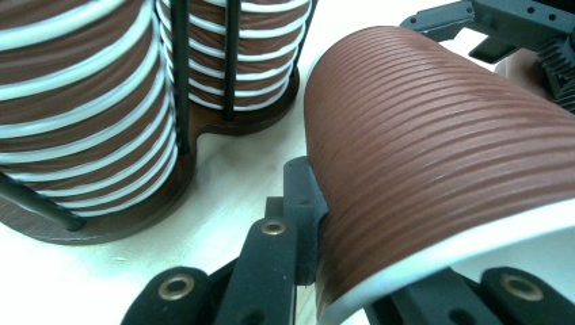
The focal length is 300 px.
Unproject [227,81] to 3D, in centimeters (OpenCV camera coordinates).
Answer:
(-3.4, -4.5, 16.5)

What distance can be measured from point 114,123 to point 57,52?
0.03 metres

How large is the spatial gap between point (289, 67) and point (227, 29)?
0.07m

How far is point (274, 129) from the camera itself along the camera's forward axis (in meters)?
0.21

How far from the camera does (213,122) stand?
0.19m

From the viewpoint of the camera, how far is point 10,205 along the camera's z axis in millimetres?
142

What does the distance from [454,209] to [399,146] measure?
20mm

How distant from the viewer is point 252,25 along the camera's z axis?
142mm

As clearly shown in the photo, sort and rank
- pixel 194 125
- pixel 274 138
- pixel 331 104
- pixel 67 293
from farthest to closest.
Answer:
pixel 274 138, pixel 194 125, pixel 67 293, pixel 331 104

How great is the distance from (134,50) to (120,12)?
1.5cm

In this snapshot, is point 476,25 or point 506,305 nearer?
point 506,305

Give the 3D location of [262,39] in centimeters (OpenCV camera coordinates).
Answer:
(-1.3, -6.4, 15.2)

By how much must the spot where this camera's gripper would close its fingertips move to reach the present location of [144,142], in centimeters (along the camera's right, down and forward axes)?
(-7.1, -1.6, 1.3)

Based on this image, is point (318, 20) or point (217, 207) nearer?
point (217, 207)

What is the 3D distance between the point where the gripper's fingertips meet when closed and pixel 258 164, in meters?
0.09

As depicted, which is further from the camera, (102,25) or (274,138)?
(274,138)

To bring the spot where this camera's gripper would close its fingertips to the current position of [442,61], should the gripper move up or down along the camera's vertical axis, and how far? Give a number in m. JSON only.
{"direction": "up", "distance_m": 0.039}

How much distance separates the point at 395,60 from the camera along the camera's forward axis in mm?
96

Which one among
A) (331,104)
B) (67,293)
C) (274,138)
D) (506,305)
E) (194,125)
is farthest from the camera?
(274,138)

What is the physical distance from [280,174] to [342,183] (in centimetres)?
11.9

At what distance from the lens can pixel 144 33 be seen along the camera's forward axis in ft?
0.33

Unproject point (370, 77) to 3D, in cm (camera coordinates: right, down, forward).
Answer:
(2.7, -2.7, 9.4)

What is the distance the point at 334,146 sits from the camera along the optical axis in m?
0.09

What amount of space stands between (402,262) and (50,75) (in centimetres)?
9.6

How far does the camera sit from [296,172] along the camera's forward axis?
0.10 metres

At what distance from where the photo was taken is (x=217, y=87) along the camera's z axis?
0.577 feet

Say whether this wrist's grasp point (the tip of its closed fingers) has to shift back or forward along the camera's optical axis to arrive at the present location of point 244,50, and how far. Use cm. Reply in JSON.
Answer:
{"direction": "forward", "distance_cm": 4.1}
